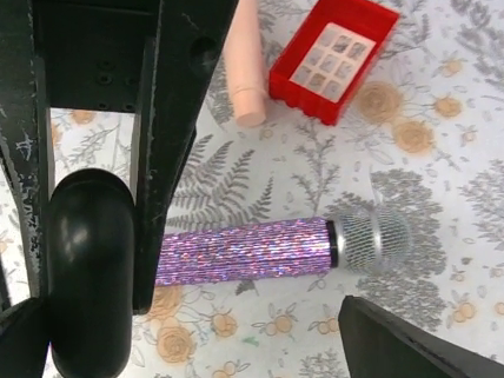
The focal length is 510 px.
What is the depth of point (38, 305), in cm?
13.9
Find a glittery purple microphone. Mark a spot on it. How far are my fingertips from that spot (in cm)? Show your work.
Where the fingertips would meet: pixel (195, 310), depth: about 14.9 cm
Glittery purple microphone: pixel (287, 247), depth: about 35.3 cm
Forward = object depth - fingertip depth = 35.3 - 14.9 = 20.4 cm
Right of the fingertips: about 6.3 cm
Down from the fingertips: about -1.8 cm
Straight-line distance = sqrt(forward^2 + right^2 + down^2) = sqrt(20.4^2 + 6.3^2 + (-1.8)^2) = 21.4 cm
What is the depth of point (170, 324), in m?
0.388
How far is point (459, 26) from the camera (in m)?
0.428
